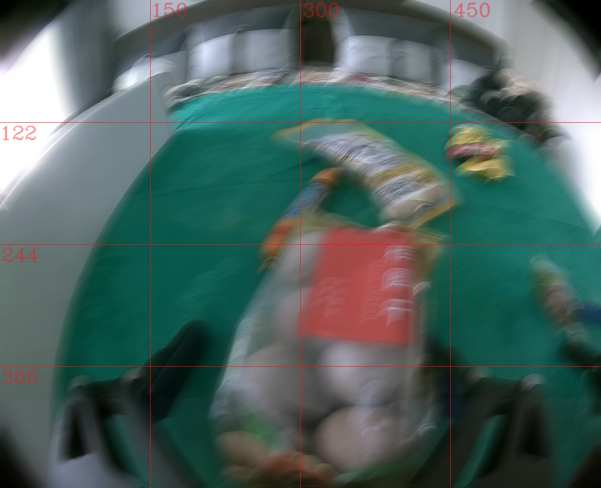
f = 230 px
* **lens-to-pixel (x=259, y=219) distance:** 6.2 inches
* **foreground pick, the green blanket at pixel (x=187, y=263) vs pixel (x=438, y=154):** The green blanket at pixel (x=187, y=263)
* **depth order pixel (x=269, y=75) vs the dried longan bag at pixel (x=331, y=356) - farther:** Pixel (x=269, y=75)
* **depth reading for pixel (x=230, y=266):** 5.3 inches
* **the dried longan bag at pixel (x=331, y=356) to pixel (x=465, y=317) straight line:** 4.1 inches
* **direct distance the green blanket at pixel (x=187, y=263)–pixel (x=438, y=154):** 11.2 inches
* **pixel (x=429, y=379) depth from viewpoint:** 2.7 inches
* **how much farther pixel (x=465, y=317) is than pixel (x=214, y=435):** 1.2 inches
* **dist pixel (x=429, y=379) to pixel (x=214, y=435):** 3.9 inches
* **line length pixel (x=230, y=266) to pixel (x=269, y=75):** 41.1 inches
